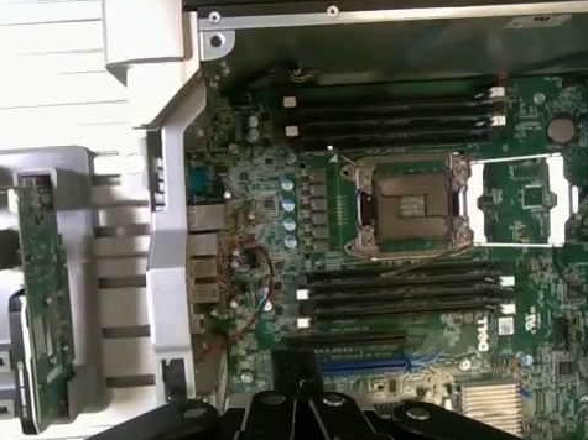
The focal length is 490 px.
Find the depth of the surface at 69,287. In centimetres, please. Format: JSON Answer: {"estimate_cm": 35.9}
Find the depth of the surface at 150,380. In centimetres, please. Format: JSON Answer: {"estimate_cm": 37.0}
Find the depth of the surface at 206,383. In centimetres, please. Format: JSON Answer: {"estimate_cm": 25.1}
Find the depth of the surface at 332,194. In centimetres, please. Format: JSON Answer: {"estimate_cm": 36.5}
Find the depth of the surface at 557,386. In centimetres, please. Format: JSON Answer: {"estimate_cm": 38.7}
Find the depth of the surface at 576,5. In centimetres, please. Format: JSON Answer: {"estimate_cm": 21.9}
